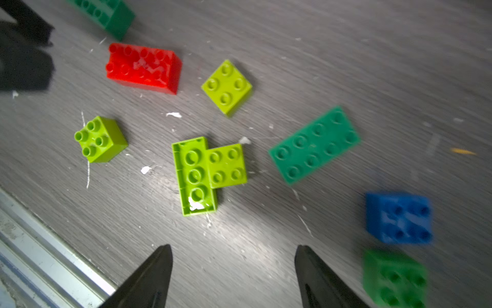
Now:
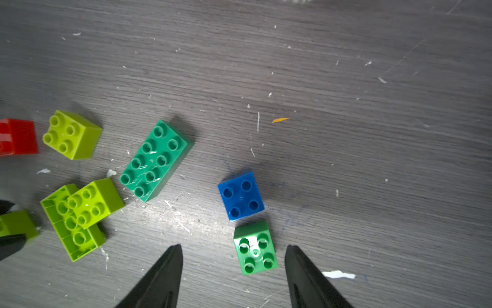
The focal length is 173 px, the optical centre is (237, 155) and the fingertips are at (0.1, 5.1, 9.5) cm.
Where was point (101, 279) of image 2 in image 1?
[195, 243]
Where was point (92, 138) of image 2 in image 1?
[244, 99]
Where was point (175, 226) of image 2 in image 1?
[295, 220]
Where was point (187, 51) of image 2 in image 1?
[375, 45]
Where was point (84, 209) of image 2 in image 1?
[221, 168]
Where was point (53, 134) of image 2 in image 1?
[217, 82]
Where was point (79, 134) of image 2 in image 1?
[242, 91]
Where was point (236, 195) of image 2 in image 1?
[407, 217]
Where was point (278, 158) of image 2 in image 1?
[442, 192]
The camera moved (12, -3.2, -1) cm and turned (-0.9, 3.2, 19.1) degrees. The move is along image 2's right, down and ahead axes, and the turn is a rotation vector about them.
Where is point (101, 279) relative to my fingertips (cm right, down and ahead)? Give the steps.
In image 1: (195, 243)
Lens distortion: small
With the camera's turn undone = (195, 243) rotated by (0.9, -3.2, -19.1) degrees = (216, 251)
Parallax in x = 216 - 101 = 115 px
Pixels from centre = 216 - 237 = -21 px
Depth = (focal length * move right - pixels from centre * move ahead) / parallax = (173 * 12 - (-21) * (-1)) / 115 = (2076 - 21) / 115 = 2055 / 115 = 17.9 cm
Right of the camera ~ -14.1 cm
Down from the camera ~ 12.0 cm
From the fingertips = (right, down, depth) - fingertips = (-14.1, 12.0, 17.9) - (0.1, 5.1, 9.5) = (-14.2, 6.9, 8.4) cm
If I closed now, would that point be between the fingertips? no
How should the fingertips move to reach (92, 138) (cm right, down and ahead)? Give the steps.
In image 1: (244, 99)
Lens distortion: small
With the camera's turn undone = (244, 99) rotated by (0.9, -3.2, -19.1) degrees = (215, 98)
Parallax in x = 215 - 92 = 123 px
Pixels from centre = 215 - 237 = -22 px
Depth = (focal length * move right - pixels from centre * move ahead) / parallax = (173 * 12 - (-22) * (-1)) / 123 = (2076 - 22) / 123 = 2054 / 123 = 16.7 cm
Right of the camera = (x - centre x) * depth / focal length = (92 - 237) * 16.7 / 173 = -14.0 cm
Down from the camera = (y - centre y) * depth / focal length = (138 - 155) * 16.7 / 173 = -1.6 cm
From the fingertips = (right, down, depth) - fingertips = (-14.0, -1.6, 16.7) - (0.1, 5.1, 9.5) = (-14.1, -6.7, 7.2) cm
If I closed now, would that point be between the fingertips? no
